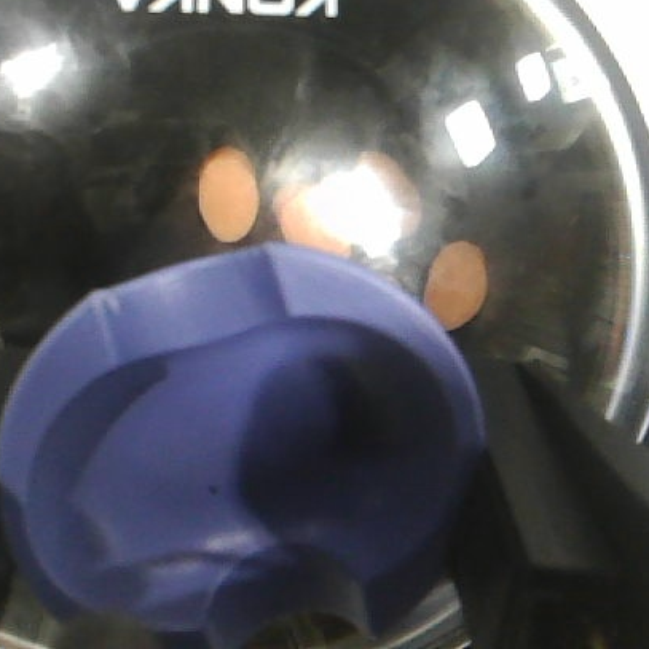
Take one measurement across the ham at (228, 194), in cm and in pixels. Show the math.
Actual size ≈ 1.6 cm
Edges: (196, 194), (259, 194)
Size in the image = 259 − 196 = 63 px
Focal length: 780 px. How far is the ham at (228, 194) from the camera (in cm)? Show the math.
Distance = focal length × actual size ÷ size in the image = 780 × 1.6 ÷ 63 = 19.8 cm
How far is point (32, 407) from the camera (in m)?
0.080
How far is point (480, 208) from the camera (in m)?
0.175
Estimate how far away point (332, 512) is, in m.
0.090
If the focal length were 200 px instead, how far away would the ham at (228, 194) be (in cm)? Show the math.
Distance = focal length × actual size ÷ size in the image = 200 × 1.6 ÷ 63 = 5.1 cm
